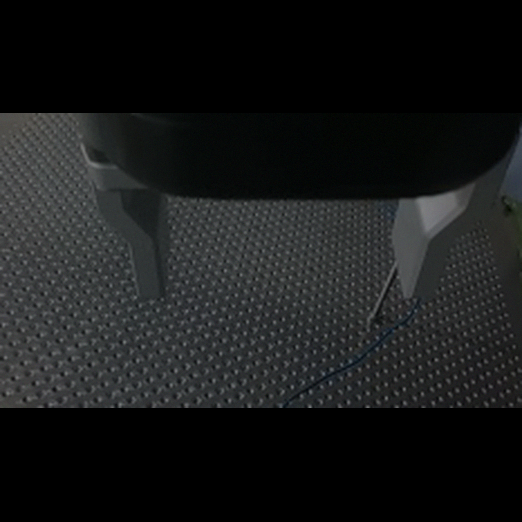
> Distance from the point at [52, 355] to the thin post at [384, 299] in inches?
about 15.0in
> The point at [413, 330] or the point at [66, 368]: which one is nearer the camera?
the point at [66, 368]
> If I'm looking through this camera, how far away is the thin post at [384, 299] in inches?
about 31.8in
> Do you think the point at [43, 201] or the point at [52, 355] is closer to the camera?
the point at [52, 355]
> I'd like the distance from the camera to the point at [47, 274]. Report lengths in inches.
about 29.6in
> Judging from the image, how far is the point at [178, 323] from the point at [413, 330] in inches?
about 11.2in
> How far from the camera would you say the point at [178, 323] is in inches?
about 29.0in
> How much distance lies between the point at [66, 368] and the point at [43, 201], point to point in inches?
about 11.2in
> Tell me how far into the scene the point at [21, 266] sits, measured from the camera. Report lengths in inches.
about 29.7in
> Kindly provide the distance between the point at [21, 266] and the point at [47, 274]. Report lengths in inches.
about 1.3in
